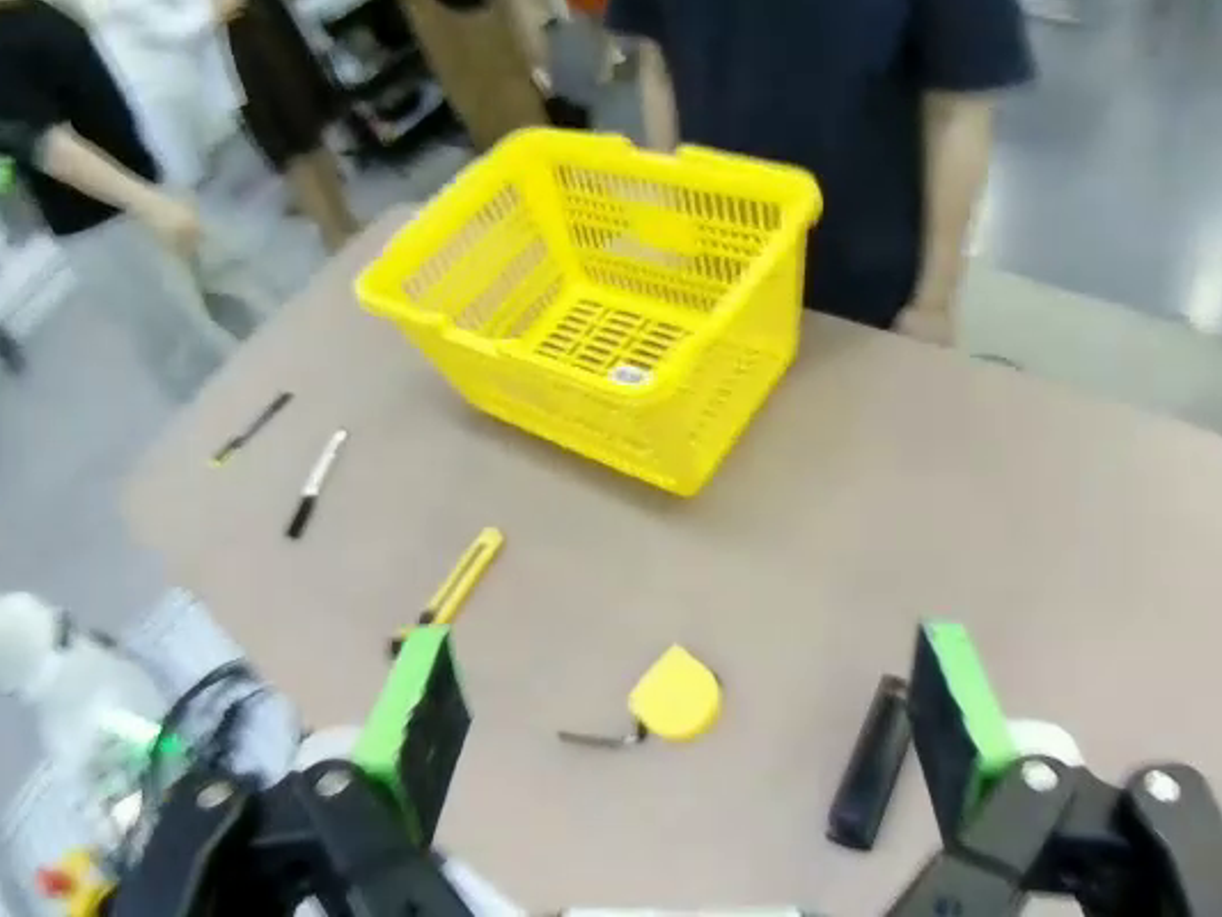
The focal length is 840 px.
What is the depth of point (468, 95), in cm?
212.3
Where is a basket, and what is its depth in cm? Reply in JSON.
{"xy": [601, 287], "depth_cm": 90.1}
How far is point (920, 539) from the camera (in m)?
0.632
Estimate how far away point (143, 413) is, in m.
2.531
